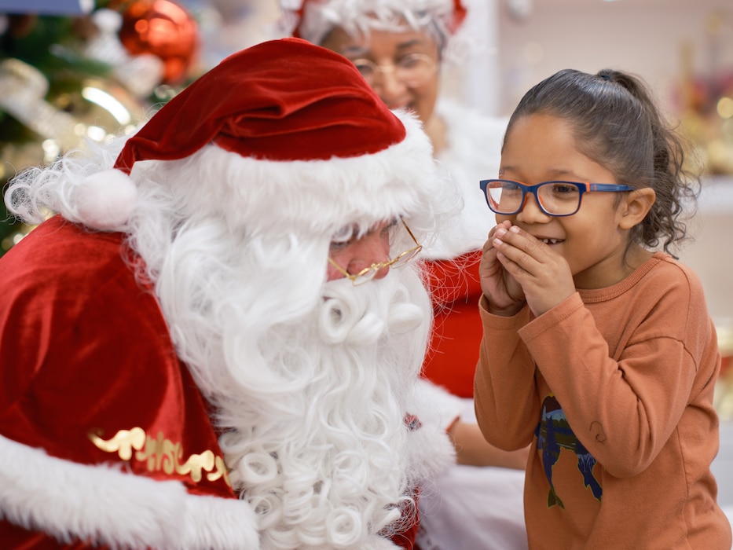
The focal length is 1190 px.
Query: Check whether the glasses lens near <559, 197> measures more than 0.06 metres from side to side.
Result: No
Query: the depth at the santa's red hat near <282, 140>? In meters, please. Roughly is fine.
Result: 1.07 metres
Query: Could you tell me whether the white pom-pom on hat near <106, 199> would fit into a gap 0.03 metres wide?
Result: No
